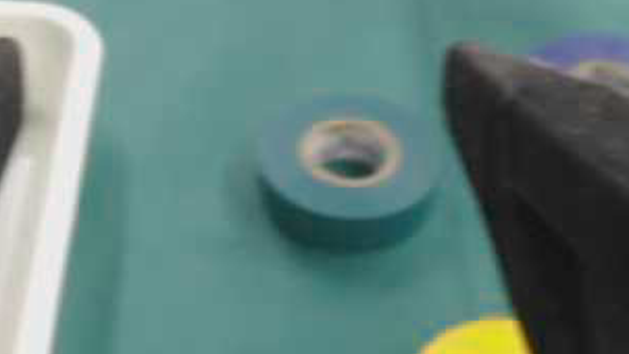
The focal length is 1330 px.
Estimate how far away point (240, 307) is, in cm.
48.5
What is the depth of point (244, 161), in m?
0.546
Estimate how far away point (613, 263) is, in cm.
12.2
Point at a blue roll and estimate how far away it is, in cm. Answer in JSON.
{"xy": [350, 165], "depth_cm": 54.5}
